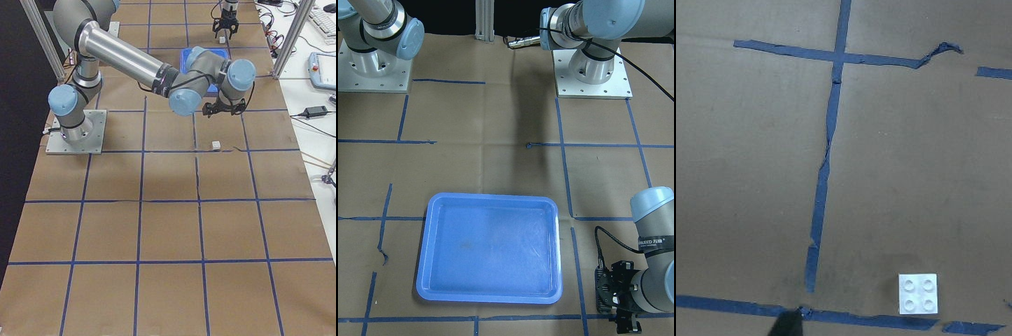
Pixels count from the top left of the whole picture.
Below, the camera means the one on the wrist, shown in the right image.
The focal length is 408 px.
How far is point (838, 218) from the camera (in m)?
0.365
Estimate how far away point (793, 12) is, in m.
0.400
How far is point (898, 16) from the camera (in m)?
0.403
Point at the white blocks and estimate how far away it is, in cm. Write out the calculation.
Position in the image: (920, 292)
Endpoints: (918, 274), (918, 314)
Apparent size = 314 - 274 = 40 px
Actual size: about 3.2 cm
Depth = focal length * actual size / apparent size = 408 * 3.2 / 40 = 32.6 cm
